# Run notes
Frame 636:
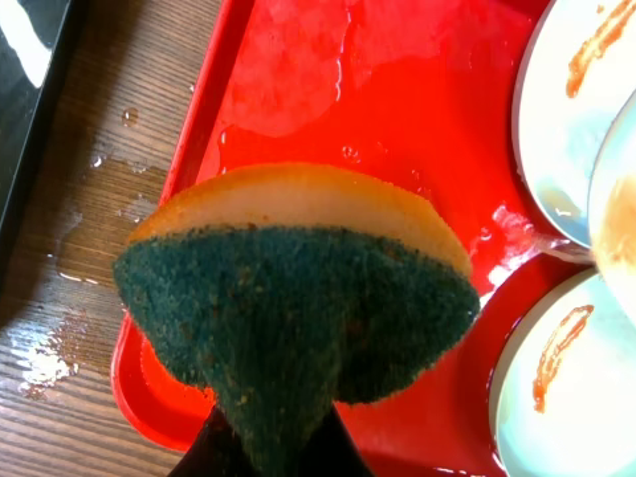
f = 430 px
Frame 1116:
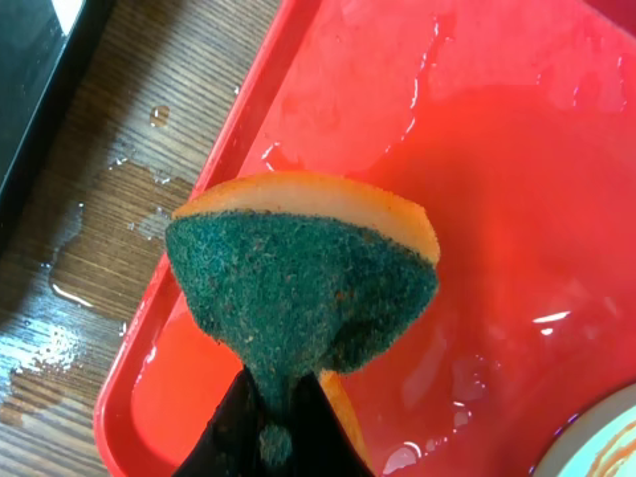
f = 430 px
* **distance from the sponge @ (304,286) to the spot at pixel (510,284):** 0.171 meters.
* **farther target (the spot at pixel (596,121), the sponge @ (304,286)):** The spot at pixel (596,121).
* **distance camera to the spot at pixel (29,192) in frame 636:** 0.197 meters.
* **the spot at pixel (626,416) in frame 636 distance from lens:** 0.321 meters.
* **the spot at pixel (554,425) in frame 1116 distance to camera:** 0.241 meters.
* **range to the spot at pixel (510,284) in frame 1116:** 0.217 meters.
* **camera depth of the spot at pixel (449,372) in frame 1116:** 0.222 meters.
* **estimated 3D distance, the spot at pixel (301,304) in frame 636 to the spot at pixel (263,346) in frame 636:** 0.009 meters.
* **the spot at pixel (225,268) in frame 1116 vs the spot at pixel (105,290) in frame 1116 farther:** The spot at pixel (105,290) in frame 1116.
